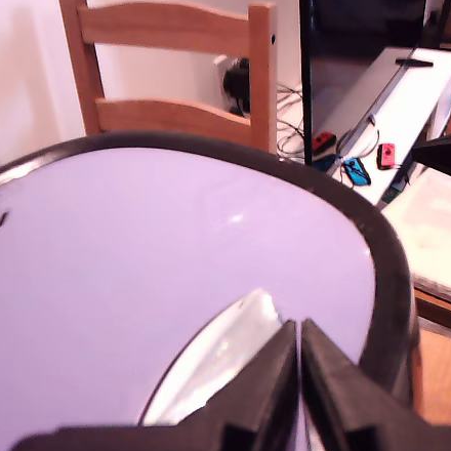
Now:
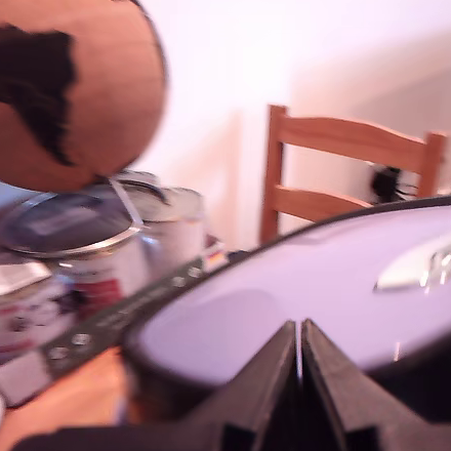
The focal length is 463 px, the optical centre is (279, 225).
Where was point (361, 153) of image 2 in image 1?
[182, 42]
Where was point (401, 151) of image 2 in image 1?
[226, 33]
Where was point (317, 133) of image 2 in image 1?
[126, 25]
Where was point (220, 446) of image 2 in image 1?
on the gripper
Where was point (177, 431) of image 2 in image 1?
on the gripper
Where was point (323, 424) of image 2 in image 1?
on the gripper
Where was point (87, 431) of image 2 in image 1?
on the gripper
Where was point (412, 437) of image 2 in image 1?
on the gripper
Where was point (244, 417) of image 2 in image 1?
on the gripper
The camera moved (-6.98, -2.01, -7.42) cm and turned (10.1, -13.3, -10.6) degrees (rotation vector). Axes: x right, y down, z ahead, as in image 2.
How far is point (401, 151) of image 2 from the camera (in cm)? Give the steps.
Match in image 1: (226, 33)
Lens distortion: small
Without the rotation = (226, 33) rotated by (-10.1, 13.3, 10.6) degrees = (361, 125)
Shift in x = 361 - 401 = -40 px
Pixels from centre = 361 - 279 = 82 px
Depth = (focal length * move right - pixels from centre * move ahead) / shift = (463 * (-6.98) - 82 * (-7.42)) / (-40) = (-3231.74 - (-608.44)) / (-40) = -2623.3 / (-40) = 65.6 cm
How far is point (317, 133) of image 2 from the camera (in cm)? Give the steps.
Match in image 1: (126, 25)
Lens distortion: small
Without the rotation = (126, 25) rotated by (-10.1, 13.3, 10.6) degrees = (272, 109)
Shift in x = 272 - 317 = -45 px
Pixels from centre = 272 - 279 = -7 px
Depth = (focal length * move right - pixels from centre * move ahead) / shift = (463 * (-6.98) - (-7) * (-7.42)) / (-45) = (-3231.74 - 51.94) / (-45) = -3283.68 / (-45) = 73.0 cm
